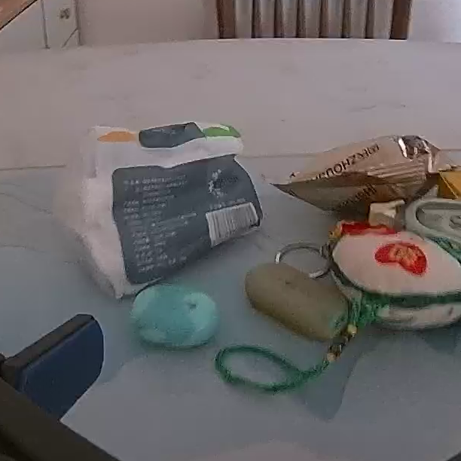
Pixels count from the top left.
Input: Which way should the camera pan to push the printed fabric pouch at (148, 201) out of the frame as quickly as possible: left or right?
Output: right
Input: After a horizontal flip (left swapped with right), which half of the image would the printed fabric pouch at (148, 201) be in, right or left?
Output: right
